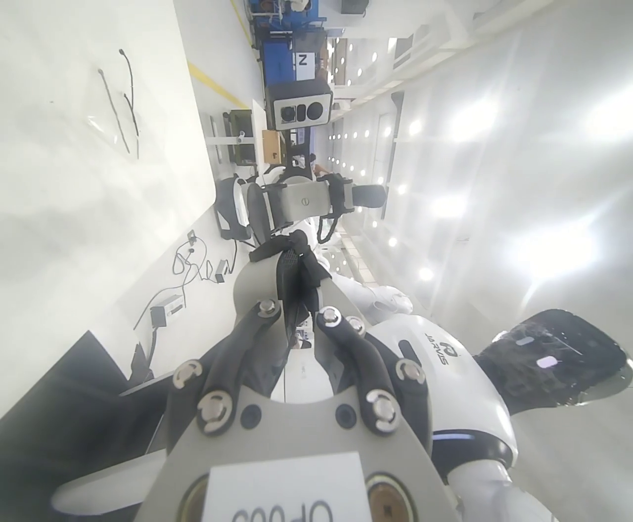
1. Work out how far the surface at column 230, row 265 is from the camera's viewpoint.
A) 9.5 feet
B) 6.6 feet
A)
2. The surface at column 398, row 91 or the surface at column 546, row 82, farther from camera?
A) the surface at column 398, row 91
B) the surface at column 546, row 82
A)
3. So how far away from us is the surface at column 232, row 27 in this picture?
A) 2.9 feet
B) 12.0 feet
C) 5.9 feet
B)
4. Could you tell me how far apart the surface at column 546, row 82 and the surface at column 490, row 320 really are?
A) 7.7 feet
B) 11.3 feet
B)
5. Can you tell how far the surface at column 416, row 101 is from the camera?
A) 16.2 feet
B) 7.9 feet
A)
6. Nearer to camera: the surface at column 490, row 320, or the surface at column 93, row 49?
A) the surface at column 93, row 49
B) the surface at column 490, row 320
A)
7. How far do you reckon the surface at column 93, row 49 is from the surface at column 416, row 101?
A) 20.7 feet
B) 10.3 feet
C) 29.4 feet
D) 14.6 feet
A)
